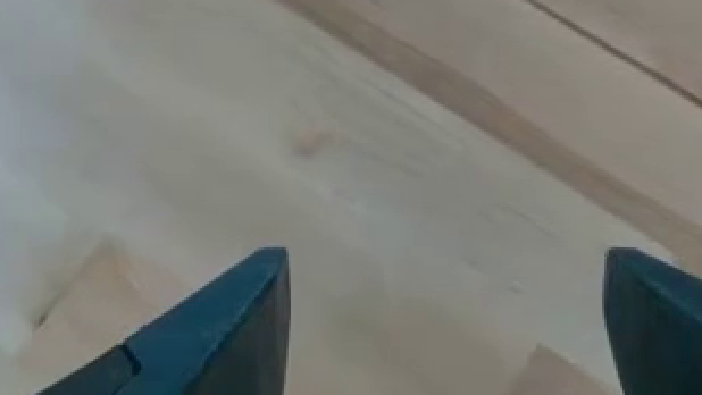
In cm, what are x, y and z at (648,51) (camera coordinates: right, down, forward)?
(9.3, -4.6, 22.3)

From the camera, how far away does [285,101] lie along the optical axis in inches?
8.97

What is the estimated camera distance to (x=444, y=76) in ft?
0.74

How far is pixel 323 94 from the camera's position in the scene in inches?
8.95

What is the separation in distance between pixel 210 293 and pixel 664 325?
2.11 inches

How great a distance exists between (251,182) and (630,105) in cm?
11.8

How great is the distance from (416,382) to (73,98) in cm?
13.5

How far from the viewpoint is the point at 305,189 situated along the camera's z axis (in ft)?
0.73

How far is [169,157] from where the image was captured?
0.23 meters

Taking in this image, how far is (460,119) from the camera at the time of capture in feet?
0.73

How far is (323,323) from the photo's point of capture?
0.22m

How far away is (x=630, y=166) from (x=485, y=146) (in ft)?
0.14

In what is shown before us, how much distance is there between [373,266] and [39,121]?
112 millimetres

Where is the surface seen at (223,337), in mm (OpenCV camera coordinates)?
(-13, 14, 76)

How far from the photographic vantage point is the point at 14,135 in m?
0.23

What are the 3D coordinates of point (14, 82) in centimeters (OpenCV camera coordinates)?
(-10.4, -3.6, 23.4)

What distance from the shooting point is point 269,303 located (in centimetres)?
8.8

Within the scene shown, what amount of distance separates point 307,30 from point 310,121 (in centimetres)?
3.0
